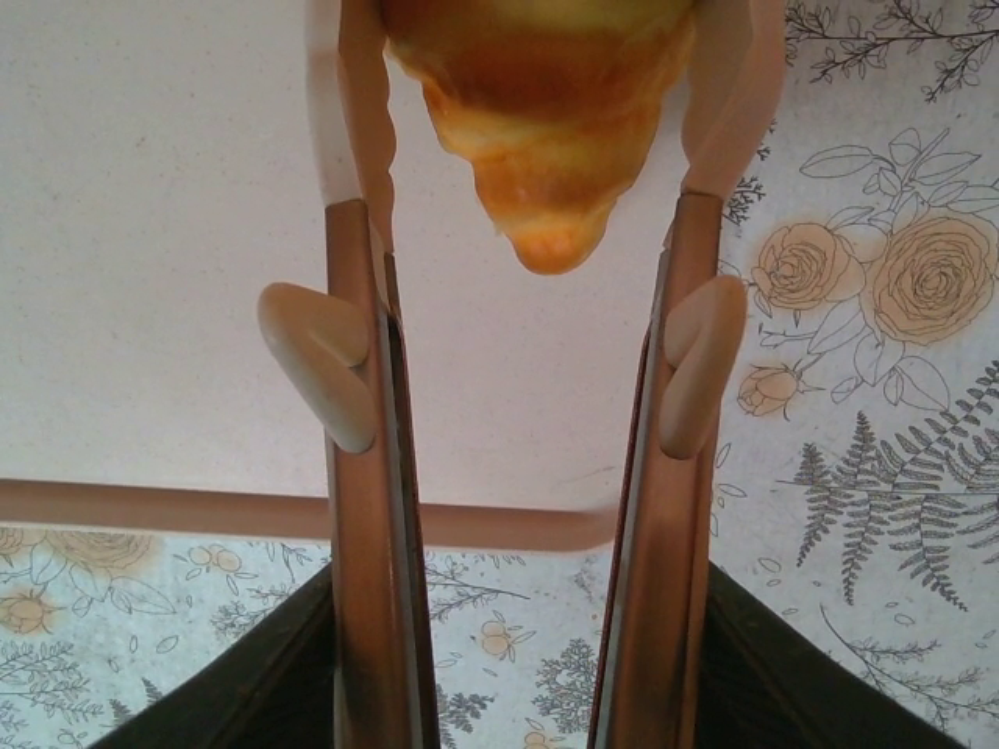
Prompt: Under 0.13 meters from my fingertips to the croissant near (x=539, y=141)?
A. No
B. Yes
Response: B. Yes

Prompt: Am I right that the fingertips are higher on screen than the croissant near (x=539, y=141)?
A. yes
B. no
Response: B. no

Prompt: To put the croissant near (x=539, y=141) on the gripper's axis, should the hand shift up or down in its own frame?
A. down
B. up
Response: B. up

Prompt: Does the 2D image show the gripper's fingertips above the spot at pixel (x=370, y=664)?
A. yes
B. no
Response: A. yes

